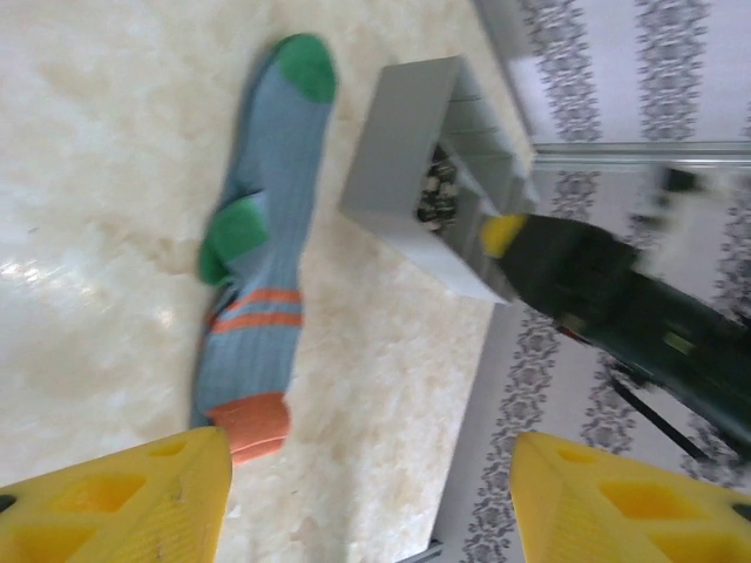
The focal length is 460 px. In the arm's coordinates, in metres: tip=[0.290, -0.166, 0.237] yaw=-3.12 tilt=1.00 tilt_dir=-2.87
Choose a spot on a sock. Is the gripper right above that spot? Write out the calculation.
Sock: at (256, 235)
Where the gripper would land: left of the picture
Offset right in the picture ≈ 0.158 m
Offset up in the picture ≈ 0.012 m
Picture right, in the arm's axes = (cos(yaw), sin(yaw)) = (cos(-3.12), sin(-3.12)) = (-1.000, -0.022)
Picture up, in the arm's axes = (-sin(yaw), cos(yaw)) = (0.022, -1.000)
Move = offset right × picture right + offset up × picture up = 0.158 × (-1.000, -0.022) + 0.012 × (0.022, -1.000) = (-0.158, -0.015) m
Target = tip + move = (0.290, -0.166) + (-0.158, -0.015) = (0.132, -0.181) m
Length of the move = √((-0.158)² + (-0.015)²) = 0.159 m
Lined up (within 0.02 m)? 0.159 ≥ 0.02, so no
